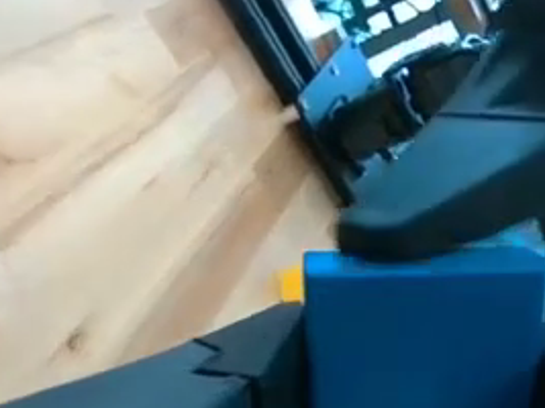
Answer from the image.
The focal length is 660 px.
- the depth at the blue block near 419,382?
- It's about 86 mm away.
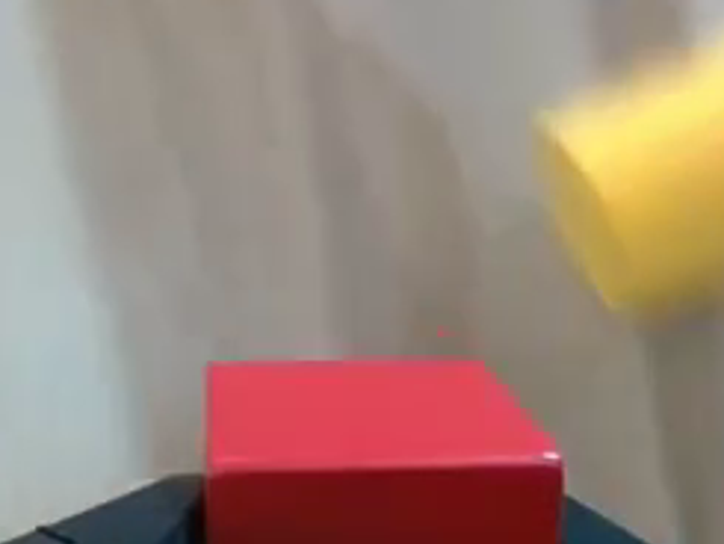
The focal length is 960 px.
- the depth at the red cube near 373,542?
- It's about 81 mm away.
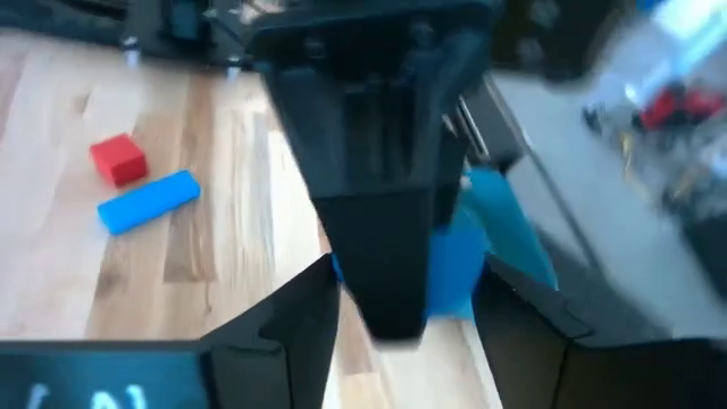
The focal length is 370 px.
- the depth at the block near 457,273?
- It's about 93 mm away.
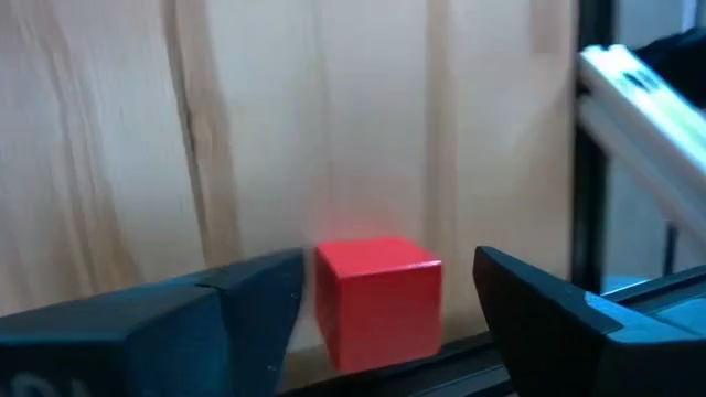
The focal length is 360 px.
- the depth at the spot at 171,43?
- It's about 90 mm away.
